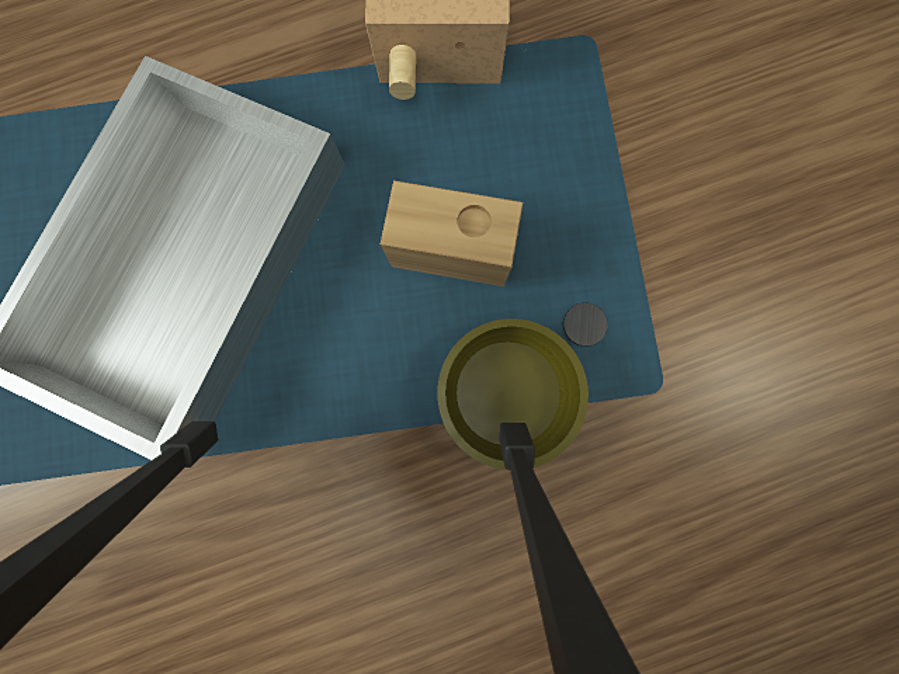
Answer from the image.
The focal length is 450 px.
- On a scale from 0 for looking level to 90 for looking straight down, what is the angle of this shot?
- 83°
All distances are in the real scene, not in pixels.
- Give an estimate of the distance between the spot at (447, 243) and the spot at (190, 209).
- 14.7 centimeters
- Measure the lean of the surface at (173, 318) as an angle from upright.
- 90°
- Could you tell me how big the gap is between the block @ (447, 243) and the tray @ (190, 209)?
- 4.1 centimeters
